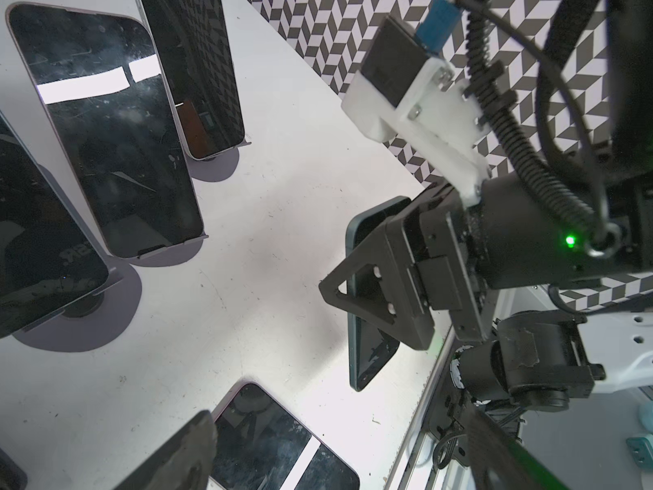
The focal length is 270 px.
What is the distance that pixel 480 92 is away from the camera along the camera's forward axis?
130mm

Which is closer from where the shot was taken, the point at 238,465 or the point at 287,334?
the point at 238,465

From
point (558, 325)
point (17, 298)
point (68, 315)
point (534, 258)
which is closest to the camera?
point (534, 258)

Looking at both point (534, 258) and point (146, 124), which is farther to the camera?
point (146, 124)

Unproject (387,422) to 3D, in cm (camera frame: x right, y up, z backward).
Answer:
(6.8, -18.4, -28.9)

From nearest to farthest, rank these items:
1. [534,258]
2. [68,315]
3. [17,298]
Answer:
[534,258]
[17,298]
[68,315]

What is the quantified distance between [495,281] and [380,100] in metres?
0.104

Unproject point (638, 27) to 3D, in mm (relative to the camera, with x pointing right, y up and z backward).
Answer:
(89, 59, -80)

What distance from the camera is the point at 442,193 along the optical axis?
0.474 feet

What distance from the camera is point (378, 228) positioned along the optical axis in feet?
0.440

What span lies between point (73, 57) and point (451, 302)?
260 millimetres

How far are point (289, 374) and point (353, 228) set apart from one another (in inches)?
7.04

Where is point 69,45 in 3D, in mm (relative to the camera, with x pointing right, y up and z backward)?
(-156, 112, -185)

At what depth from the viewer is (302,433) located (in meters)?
0.246

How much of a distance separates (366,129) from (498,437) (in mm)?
138

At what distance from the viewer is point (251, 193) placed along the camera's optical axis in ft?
1.180

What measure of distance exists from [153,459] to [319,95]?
1.777 ft

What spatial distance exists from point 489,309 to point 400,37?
12.8cm

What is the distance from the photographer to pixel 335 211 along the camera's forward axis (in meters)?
0.403

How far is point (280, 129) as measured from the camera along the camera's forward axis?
0.436 meters

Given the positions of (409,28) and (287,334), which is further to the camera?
(287,334)

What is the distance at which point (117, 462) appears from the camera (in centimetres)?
19.8

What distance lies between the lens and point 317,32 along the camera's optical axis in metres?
0.580
